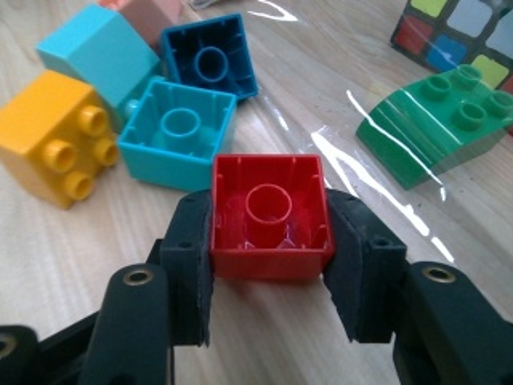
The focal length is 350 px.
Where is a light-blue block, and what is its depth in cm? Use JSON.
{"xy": [178, 140], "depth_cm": 11.4}
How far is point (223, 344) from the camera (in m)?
0.101
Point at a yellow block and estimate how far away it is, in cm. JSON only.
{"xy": [48, 145], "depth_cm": 10.1}
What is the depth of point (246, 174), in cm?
9.5
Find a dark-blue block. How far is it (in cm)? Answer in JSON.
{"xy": [210, 55], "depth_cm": 13.8}
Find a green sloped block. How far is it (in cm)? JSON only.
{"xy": [441, 127], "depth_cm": 12.3}
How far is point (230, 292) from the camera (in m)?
0.109
